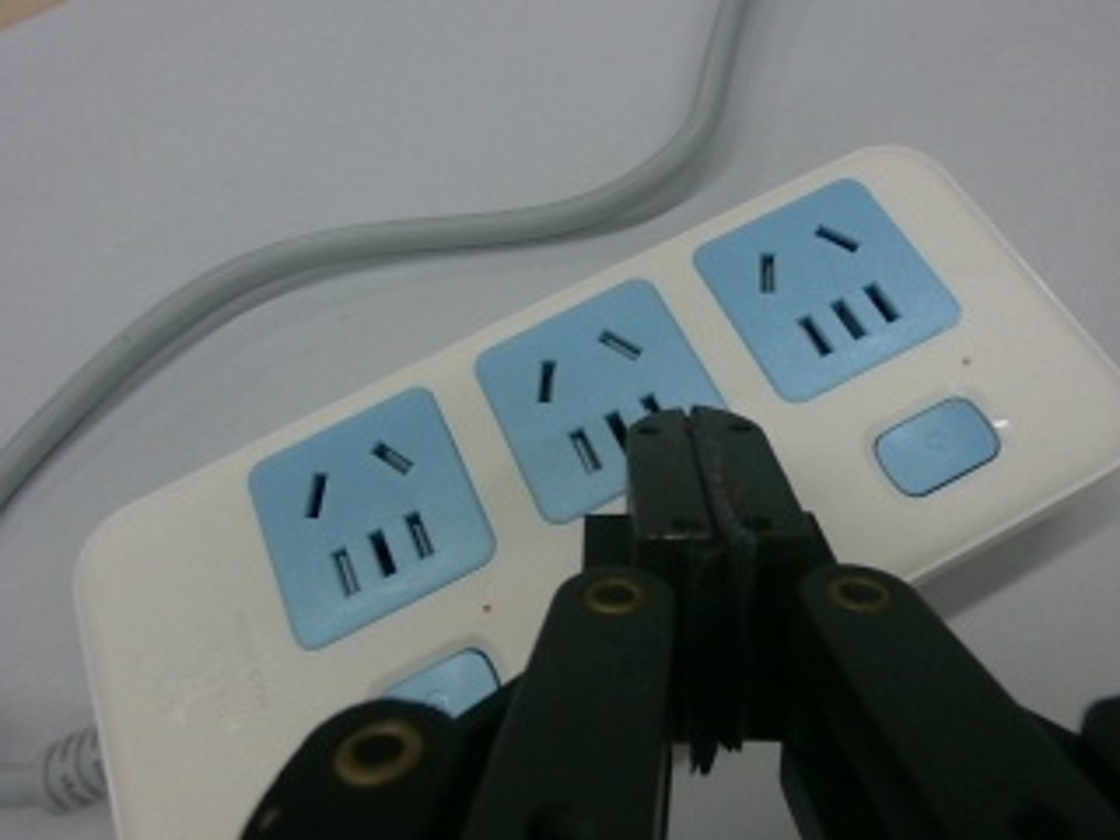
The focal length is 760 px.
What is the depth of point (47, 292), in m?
0.186
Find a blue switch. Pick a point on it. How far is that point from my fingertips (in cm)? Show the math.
Where the fingertips would meet: pixel (691, 470), depth ≈ 11.4 cm
Blue switch: pixel (936, 442), depth ≈ 11.7 cm
Forward = object depth − fingertip depth = 11.7 − 11.4 = 0.3 cm
Right of the fingertips ≈ 3.8 cm
Down from the fingertips ≈ -0.4 cm
Straight-line distance = √(forward² + right² + down²) = √(0.3² + 3.8² + (-0.4)²) = 3.8 cm
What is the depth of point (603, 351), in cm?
12.9
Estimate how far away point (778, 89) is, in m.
0.189
